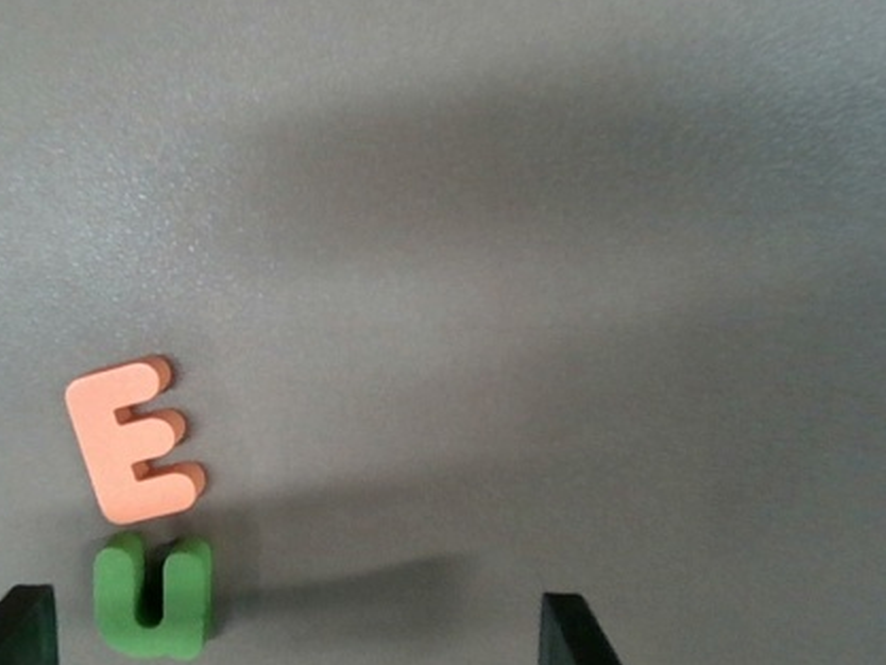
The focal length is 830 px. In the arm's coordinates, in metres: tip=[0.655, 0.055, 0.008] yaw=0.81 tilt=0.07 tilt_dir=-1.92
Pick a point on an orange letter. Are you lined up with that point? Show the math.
Orange letter: at (120, 440)
Going straight down, the gripper lands at: (305, 609)
Offset right in the image: about -0.035 m
Offset up in the image: about 0.038 m
Image right, in the arm's axes = (cos(yaw), sin(yaw)) = (cos(0.81), sin(0.81)) = (0.689, 0.724)
Image up, in the arm's axes = (-sin(yaw), cos(yaw)) = (-0.724, 0.689)
Move = offset right * image right + offset up * image up = -0.035 * (0.689, 0.724) + 0.038 * (-0.724, 0.689) = (-0.052, 0.001) m
New position = tip + move = (0.655, 0.055) + (-0.052, 0.001) = (0.603, 0.056) m
Distance to move = sqrt((-0.052)^2 + 0.001^2) = 0.052 m
Lined up (within 0.02 m)? 0.052 >= 0.02, so no
